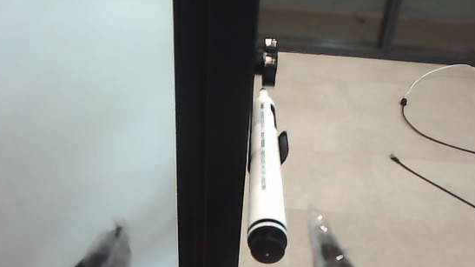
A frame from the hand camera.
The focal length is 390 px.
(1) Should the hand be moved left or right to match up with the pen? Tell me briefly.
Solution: Confirmed: right.
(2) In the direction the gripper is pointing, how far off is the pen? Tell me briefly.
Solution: That'd be 2.6 inches.
